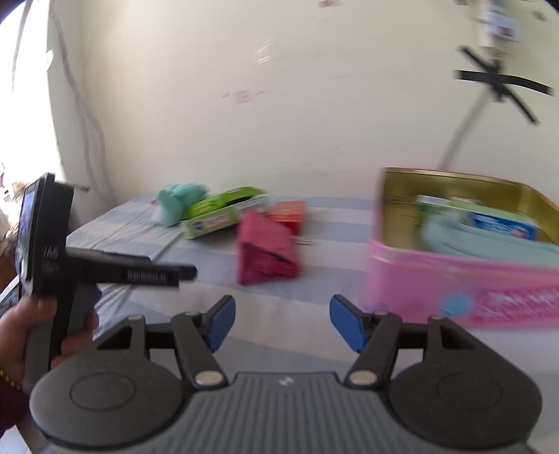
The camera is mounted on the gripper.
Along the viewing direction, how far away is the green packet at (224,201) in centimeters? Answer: About 38.0 centimetres from the camera.
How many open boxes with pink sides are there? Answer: Just one
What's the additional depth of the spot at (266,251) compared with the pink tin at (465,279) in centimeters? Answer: Something like 11.6 centimetres.
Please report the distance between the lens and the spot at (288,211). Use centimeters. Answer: About 39.3 centimetres.
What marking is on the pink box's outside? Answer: Pale, blurry spots
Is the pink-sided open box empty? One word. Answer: No
